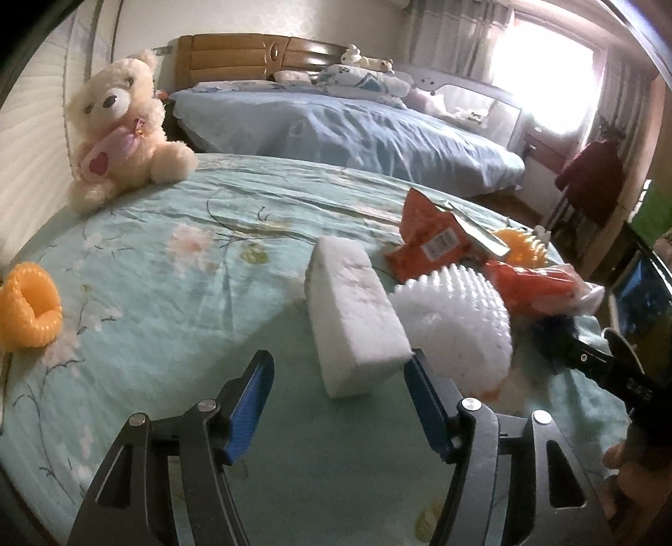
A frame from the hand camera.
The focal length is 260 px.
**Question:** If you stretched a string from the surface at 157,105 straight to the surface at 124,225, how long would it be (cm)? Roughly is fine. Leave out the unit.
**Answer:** 15

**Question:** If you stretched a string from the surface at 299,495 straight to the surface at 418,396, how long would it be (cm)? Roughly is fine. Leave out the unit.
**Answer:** 7

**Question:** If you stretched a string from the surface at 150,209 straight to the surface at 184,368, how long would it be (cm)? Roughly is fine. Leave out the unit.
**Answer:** 19

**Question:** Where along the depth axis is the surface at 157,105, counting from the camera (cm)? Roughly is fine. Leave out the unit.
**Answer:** 19

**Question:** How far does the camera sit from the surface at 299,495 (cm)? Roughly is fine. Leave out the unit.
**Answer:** 9

